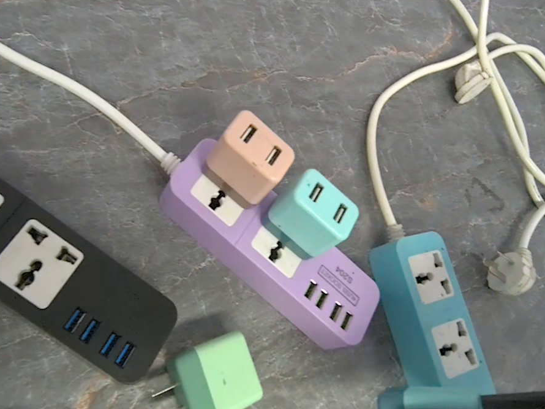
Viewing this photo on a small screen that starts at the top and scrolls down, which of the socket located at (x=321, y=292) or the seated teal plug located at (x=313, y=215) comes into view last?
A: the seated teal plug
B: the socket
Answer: B
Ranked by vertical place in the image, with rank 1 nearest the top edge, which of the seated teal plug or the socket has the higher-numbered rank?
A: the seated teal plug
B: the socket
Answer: B
